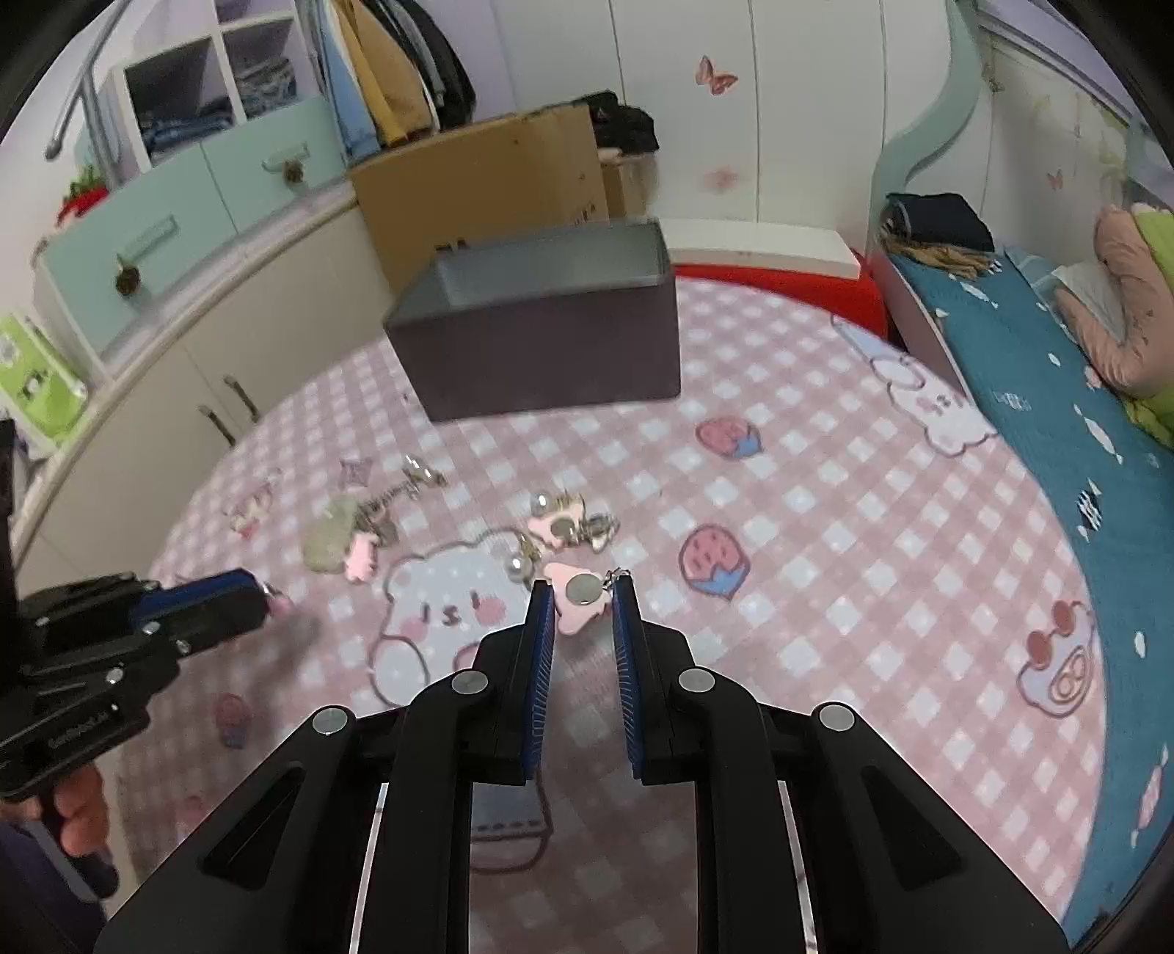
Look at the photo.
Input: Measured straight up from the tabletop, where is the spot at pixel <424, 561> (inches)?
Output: 0.0 inches
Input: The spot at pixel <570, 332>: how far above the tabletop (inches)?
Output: 1.8 inches
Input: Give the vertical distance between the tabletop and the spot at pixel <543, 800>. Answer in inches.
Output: 0.0 inches
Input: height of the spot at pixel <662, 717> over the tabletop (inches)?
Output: 2.7 inches
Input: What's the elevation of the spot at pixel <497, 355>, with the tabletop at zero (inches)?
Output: 1.5 inches
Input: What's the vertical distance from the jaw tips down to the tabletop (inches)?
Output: 1.3 inches
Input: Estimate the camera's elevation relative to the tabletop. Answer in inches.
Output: 6.0 inches
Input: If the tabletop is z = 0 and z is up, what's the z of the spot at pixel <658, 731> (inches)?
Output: 2.8 inches
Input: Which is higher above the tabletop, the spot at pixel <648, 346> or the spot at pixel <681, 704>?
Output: The spot at pixel <681, 704>
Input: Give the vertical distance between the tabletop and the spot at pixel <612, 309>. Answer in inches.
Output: 2.2 inches
